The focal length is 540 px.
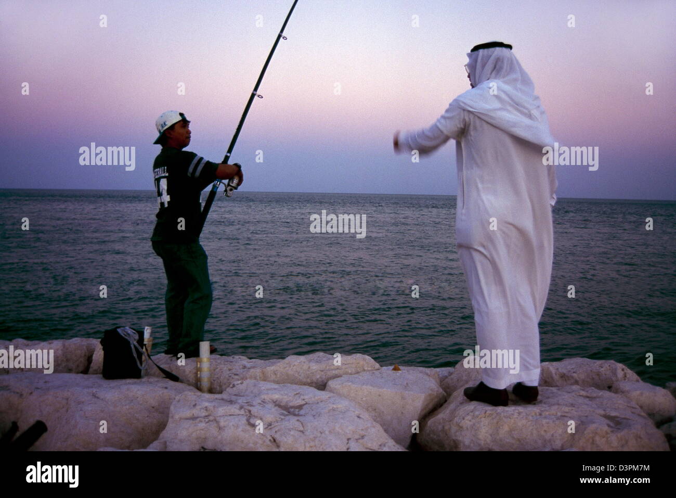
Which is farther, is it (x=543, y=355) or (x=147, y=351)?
(x=543, y=355)

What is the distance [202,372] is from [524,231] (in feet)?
8.78

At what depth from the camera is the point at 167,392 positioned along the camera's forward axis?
12.8ft

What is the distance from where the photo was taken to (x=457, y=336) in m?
9.91

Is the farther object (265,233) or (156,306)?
(265,233)

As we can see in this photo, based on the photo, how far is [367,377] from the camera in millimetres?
4254

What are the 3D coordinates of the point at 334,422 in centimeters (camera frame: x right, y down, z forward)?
(-2, 102, 318)

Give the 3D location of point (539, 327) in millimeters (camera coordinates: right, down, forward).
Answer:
(4147, 1605, 11102)

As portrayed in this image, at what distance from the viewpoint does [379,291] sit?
547 inches

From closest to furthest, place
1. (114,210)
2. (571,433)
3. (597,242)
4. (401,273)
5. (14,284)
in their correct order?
(571,433)
(14,284)
(401,273)
(597,242)
(114,210)

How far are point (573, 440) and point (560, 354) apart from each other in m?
6.52

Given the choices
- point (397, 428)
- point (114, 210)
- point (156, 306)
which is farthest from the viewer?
point (114, 210)

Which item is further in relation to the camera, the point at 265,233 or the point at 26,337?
the point at 265,233

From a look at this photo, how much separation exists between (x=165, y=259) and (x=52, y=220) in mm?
36920

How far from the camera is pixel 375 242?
26734mm

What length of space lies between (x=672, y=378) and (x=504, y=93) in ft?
21.9

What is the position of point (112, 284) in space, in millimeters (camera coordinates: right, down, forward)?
(-6037, 959, 14414)

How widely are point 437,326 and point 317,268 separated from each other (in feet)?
24.1

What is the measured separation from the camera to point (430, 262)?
1998 cm

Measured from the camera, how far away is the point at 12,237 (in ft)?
84.2

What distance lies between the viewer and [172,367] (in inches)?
183

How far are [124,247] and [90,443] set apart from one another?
2101cm

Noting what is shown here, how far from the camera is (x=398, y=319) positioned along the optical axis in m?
11.1
